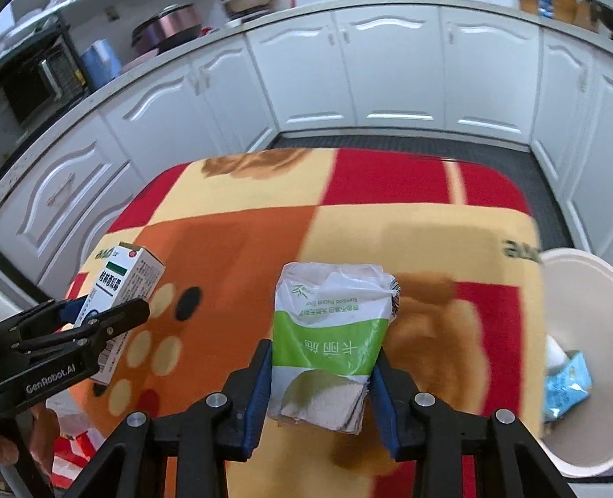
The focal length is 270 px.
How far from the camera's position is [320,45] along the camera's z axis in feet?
3.36

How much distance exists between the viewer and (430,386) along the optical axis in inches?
5.34

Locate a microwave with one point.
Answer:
(13,95)

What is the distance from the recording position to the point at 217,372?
0.579ft

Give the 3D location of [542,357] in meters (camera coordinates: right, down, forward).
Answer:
(0.158, 0.067, 0.121)

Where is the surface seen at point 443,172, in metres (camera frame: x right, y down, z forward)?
(0.141, -0.083, 0.254)

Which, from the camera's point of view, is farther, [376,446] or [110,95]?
[110,95]

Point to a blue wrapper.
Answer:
[566, 381]

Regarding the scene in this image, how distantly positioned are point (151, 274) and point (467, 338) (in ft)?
0.71

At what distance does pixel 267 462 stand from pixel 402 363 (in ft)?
0.34

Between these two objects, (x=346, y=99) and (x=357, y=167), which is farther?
(x=346, y=99)

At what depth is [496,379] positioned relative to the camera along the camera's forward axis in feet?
0.41

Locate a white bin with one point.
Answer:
[596,363]

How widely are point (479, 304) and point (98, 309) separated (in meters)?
0.27

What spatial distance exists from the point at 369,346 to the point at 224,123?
1.21 metres

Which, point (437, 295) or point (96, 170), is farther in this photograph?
point (96, 170)

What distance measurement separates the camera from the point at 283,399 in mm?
94

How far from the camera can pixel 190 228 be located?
0.990 ft

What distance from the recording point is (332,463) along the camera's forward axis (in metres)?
0.12

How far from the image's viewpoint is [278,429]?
141 millimetres
